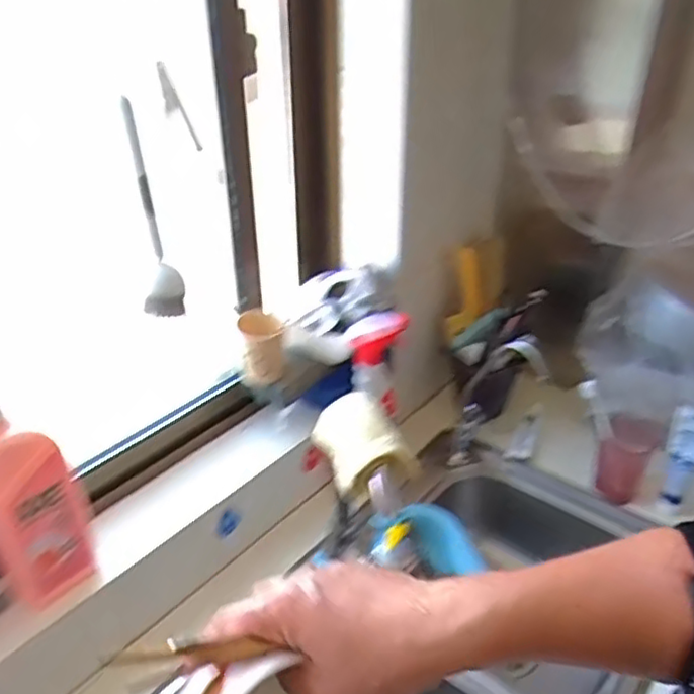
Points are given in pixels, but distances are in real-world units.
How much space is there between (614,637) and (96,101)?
2.478 ft

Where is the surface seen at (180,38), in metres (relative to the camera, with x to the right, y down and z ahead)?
(-0.188, -0.348, 0.754)

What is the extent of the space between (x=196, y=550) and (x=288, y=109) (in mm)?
601

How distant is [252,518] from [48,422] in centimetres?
29.3

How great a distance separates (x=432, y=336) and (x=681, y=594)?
815mm

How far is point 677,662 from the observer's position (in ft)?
1.100

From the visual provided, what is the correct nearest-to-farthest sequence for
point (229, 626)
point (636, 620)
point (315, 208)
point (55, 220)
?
point (636, 620), point (229, 626), point (55, 220), point (315, 208)

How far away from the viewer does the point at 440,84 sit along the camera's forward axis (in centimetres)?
97.0

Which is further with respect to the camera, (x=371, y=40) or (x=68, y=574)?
(x=371, y=40)

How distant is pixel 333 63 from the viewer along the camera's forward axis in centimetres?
91.7

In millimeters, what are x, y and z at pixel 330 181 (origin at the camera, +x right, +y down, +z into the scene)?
(-25, -250, 1010)

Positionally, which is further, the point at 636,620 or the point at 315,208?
the point at 315,208

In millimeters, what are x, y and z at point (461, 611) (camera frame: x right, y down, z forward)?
(60, 138, 347)

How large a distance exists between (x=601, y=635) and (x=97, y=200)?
0.730 m

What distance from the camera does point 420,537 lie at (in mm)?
944

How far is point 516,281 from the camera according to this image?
1527 mm

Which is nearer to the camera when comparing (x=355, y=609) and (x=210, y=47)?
(x=355, y=609)

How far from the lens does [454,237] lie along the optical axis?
116.9cm

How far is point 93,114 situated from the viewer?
789 millimetres

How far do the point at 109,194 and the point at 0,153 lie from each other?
5.02 inches

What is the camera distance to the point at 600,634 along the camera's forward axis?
337 millimetres

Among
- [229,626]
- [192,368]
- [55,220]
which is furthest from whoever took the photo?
[192,368]

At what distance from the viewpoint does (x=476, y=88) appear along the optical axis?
38.07 inches
